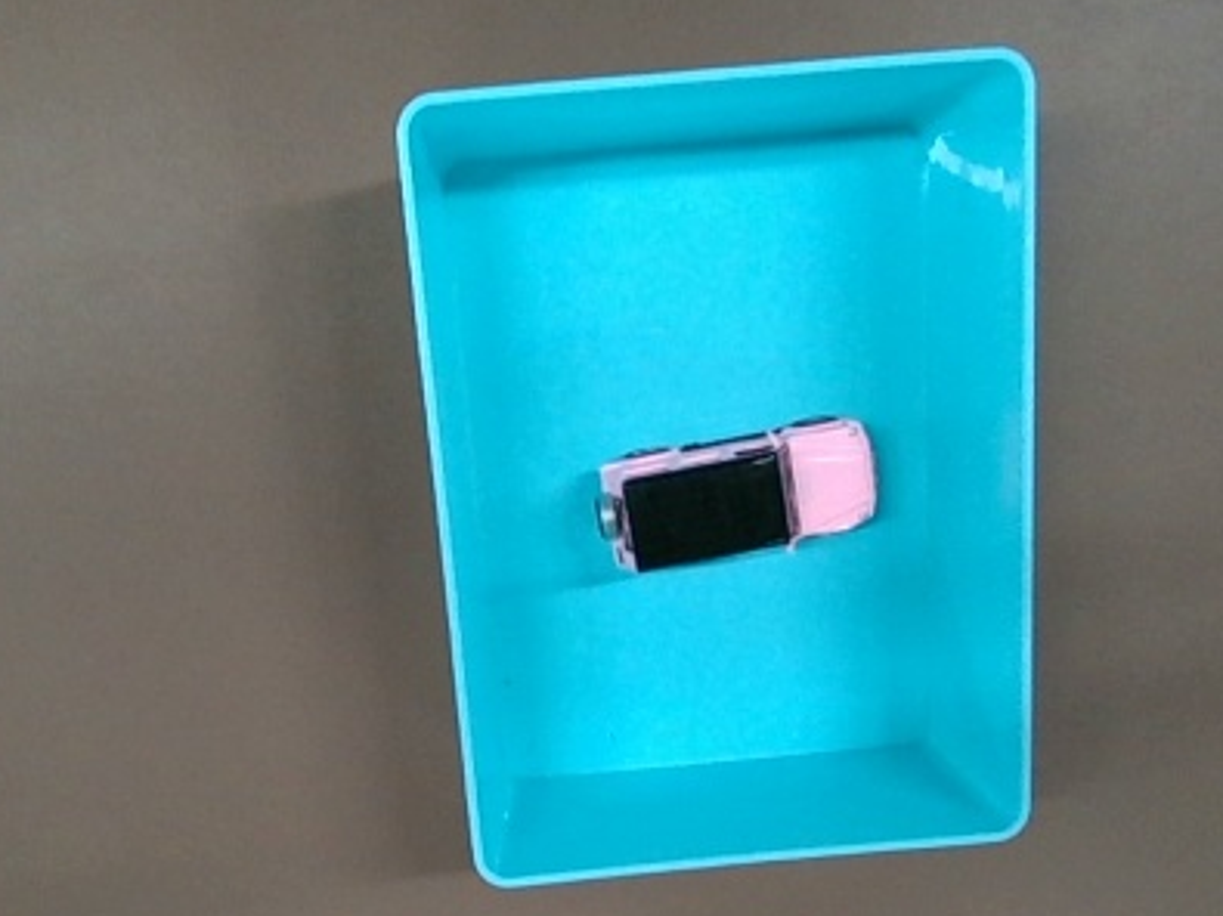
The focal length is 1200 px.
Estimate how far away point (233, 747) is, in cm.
60.5
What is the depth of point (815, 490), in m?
0.547
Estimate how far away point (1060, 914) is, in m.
0.639
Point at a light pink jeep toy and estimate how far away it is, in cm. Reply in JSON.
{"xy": [732, 496], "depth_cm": 53.5}
